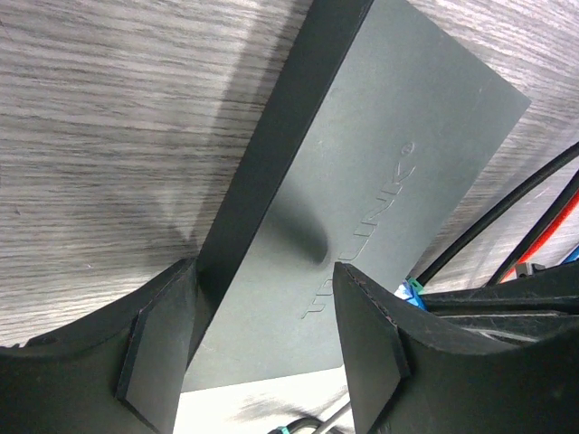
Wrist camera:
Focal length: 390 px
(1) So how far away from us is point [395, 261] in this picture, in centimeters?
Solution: I'd estimate 18.0 centimeters.
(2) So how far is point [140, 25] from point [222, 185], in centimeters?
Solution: They're about 5.8 centimeters apart.
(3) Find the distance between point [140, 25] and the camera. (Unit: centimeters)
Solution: 9.8 centimeters or so.
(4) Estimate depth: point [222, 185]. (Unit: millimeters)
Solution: Somewhere near 140 millimeters.
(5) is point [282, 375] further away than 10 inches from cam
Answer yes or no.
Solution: no
